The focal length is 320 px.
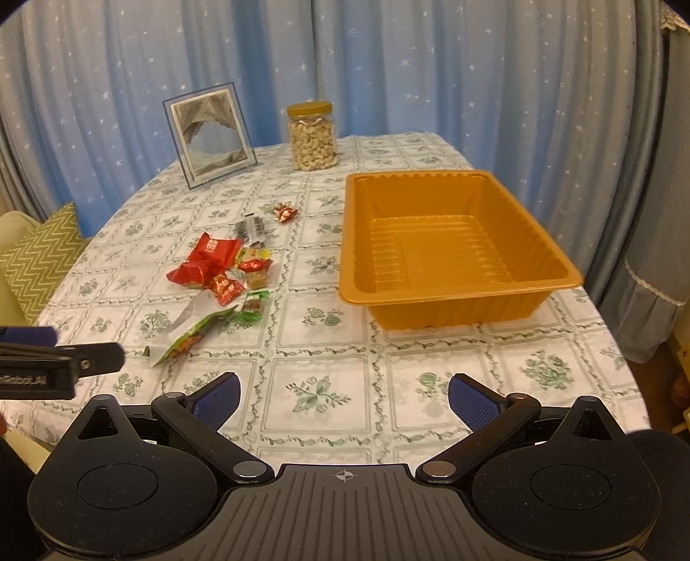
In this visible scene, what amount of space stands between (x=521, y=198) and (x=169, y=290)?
1.04 m

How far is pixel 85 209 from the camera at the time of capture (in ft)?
3.21

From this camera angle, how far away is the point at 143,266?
0.43 m

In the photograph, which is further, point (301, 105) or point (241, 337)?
point (301, 105)

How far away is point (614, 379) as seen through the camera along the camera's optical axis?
21.6 centimetres

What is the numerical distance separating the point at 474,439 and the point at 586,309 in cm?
32.4

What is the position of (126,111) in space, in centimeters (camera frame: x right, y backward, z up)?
(-71.9, -75.1, 62.1)

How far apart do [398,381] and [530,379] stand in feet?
0.38

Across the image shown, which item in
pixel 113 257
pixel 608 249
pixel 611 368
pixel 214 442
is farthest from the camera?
pixel 608 249

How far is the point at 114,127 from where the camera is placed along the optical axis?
763mm

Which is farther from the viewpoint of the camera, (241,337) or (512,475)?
(241,337)

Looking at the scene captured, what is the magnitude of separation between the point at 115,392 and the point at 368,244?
0.33 meters

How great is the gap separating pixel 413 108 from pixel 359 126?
0.587 feet

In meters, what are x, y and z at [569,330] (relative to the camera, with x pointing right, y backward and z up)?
(0.229, -0.269, -0.032)

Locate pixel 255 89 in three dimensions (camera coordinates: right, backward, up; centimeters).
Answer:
(-26.4, -79.5, 62.5)

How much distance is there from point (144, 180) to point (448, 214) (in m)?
1.04

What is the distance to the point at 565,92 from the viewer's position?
0.72 m

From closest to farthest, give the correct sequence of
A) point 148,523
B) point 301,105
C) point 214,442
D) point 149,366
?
point 148,523
point 214,442
point 149,366
point 301,105

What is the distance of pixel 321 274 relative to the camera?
37.1 cm

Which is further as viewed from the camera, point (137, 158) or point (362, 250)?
point (137, 158)

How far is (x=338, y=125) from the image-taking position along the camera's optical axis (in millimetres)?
847

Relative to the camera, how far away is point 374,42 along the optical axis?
0.70m

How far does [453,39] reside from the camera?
686 mm
